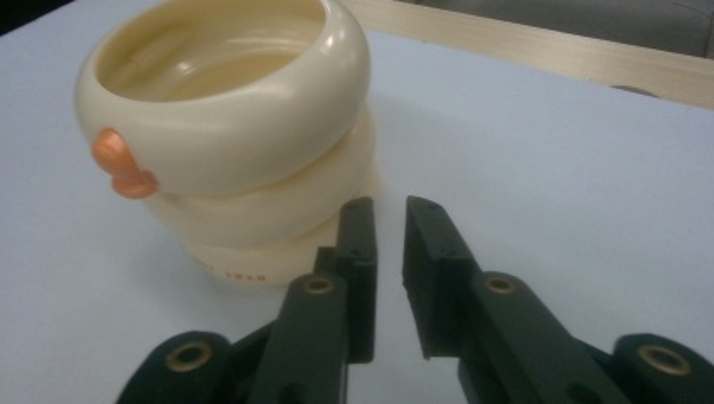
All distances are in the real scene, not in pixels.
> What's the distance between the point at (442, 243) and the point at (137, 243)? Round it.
7 inches.
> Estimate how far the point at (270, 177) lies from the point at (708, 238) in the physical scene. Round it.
8 inches.
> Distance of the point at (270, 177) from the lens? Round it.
5 inches.
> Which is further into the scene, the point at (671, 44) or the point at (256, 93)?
The point at (671, 44).
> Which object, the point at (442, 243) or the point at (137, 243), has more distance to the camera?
The point at (137, 243).
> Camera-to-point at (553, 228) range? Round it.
7 inches.
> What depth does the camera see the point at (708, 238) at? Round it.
7 inches.
